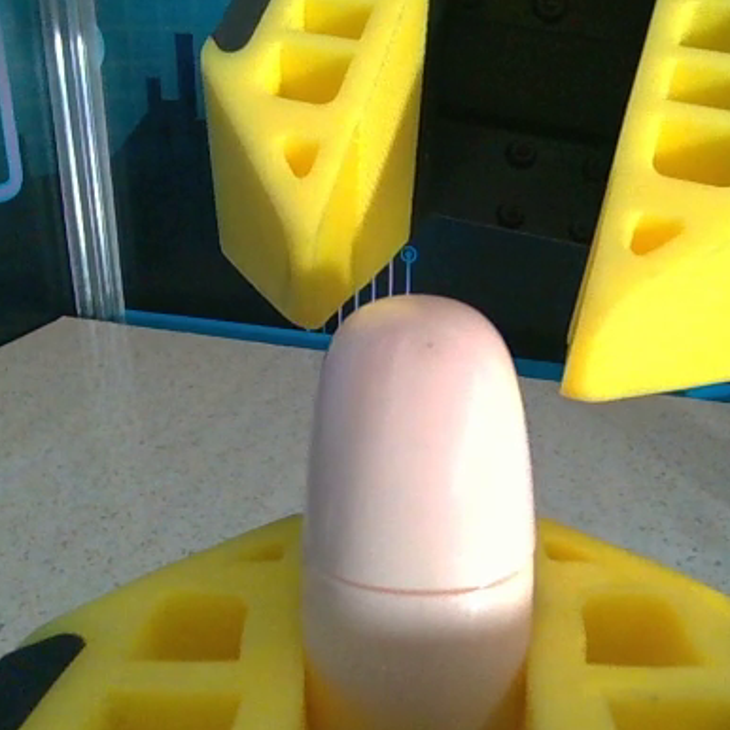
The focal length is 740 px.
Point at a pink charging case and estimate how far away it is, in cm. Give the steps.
Pixel: (415, 462)
Endpoints: (305, 515), (536, 525)
Apparent size = √((536 − 305)² + (525 − 515)²) = 231 px
Real size ≈ 1.9 cm
Depth = focal length × real size / apparent size = 740 × 1.9 / 231 = 6.1 cm
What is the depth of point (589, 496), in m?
0.498
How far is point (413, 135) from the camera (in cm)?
12.7
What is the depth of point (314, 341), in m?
0.771
